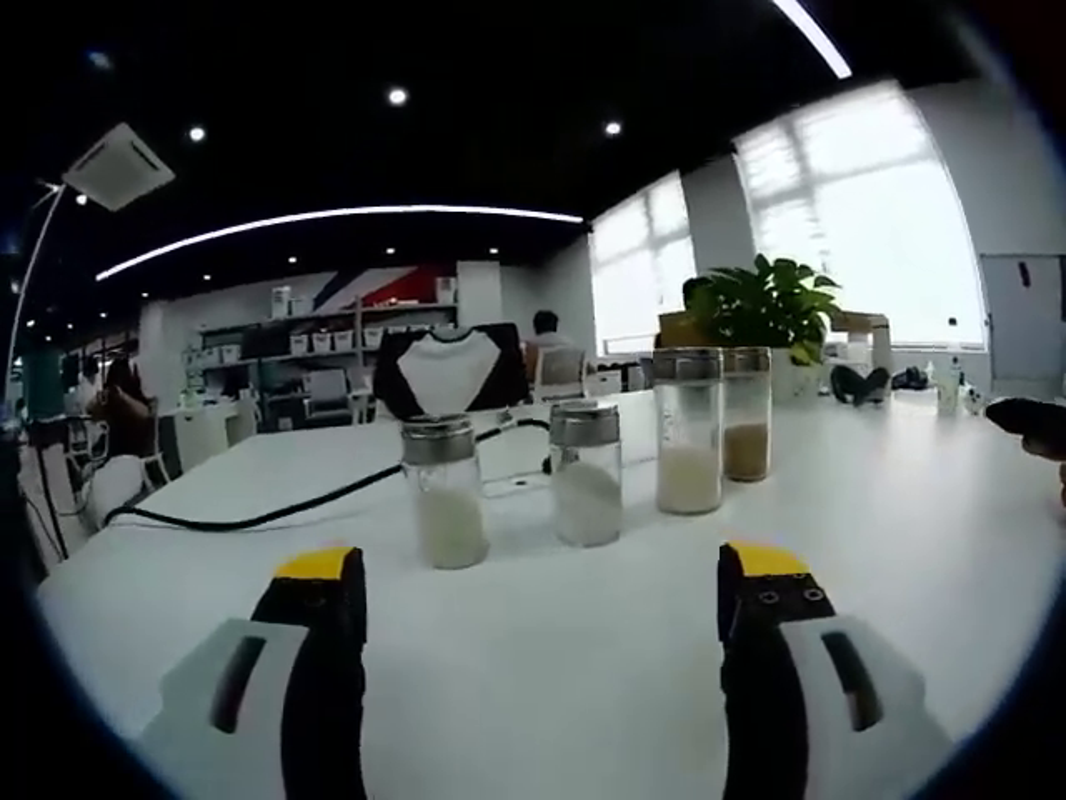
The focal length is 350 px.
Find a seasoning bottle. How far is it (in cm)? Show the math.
Pixel: (587, 440)
Edges: (551, 474), (619, 472)
Span in the image = √((619 - 551)² + (474 - 472)²) = 68 px
Physical span ≈ 4.3 cm
Distance from the camera = focal length × physical span / span in the image = 350 × 4.3 / 68 = 22.1 cm
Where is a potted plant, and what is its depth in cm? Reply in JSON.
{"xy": [775, 307], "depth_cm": 65.8}
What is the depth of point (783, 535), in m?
0.179
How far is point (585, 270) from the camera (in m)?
4.335
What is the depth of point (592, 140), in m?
2.673
